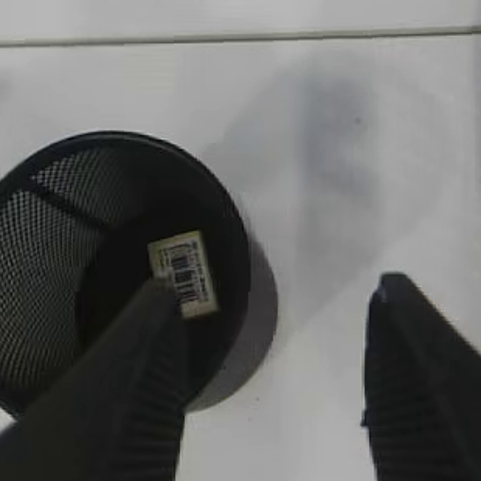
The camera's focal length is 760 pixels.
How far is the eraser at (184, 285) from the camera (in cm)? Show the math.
True span ~ 3.3 cm
Edges: (173, 235), (192, 319)
Apparent span = sqrt((192 - 173)**2 + (319 - 235)**2) = 86 px
Depth = focal length * true span / apparent span = 760 * 3.3 / 86 = 29.2 cm
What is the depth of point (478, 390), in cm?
8.3
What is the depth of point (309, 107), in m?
0.324
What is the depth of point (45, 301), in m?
0.269
